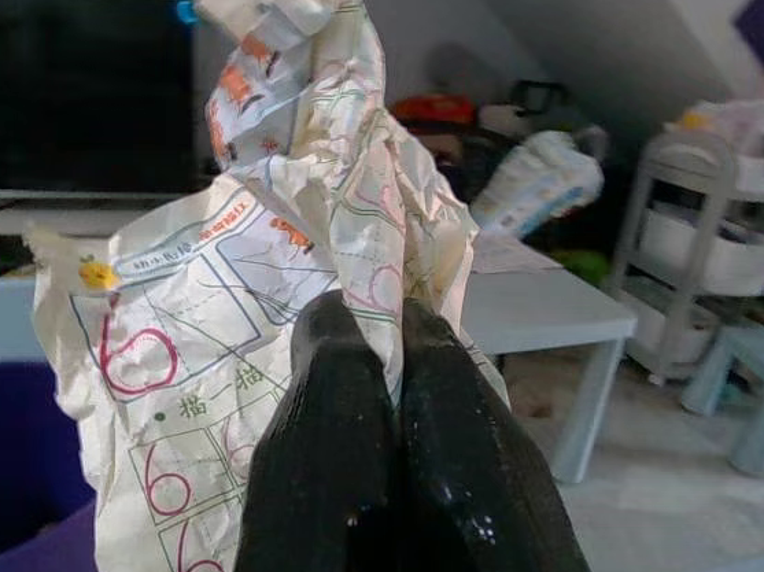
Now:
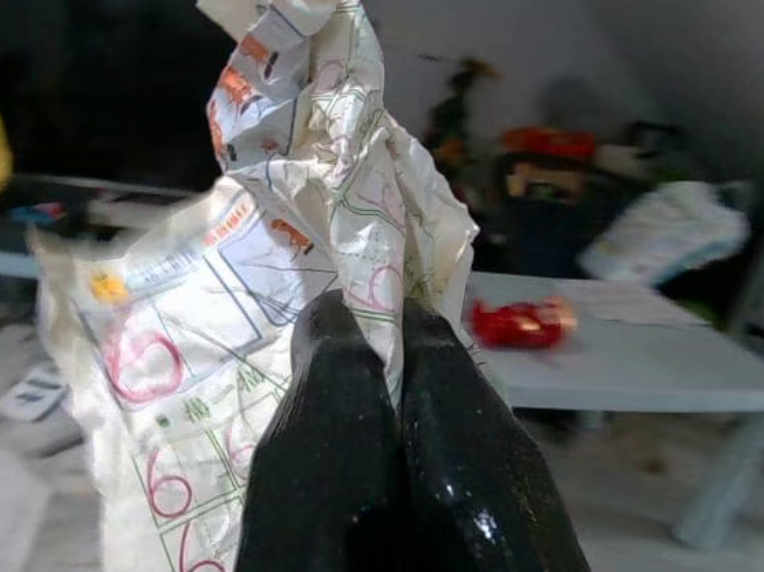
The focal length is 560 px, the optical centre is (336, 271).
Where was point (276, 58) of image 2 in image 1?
moved
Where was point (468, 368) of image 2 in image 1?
on the gripper
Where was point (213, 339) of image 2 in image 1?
moved
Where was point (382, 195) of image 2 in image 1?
moved
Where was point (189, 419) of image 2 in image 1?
moved
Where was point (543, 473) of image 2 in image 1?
on the gripper
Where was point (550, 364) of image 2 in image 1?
hidden
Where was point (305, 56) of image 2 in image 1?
moved
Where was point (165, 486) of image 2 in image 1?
moved
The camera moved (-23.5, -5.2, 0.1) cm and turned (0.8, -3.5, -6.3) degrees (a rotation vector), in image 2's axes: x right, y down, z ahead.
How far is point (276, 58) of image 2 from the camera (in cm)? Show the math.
Same point in image 1: it moved, so can't triangulate
Depth ≈ 10.7 cm
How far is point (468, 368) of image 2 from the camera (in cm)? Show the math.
Same point in image 1: it moves with the camera, so can't triangulate
Depth ≈ 6.9 cm
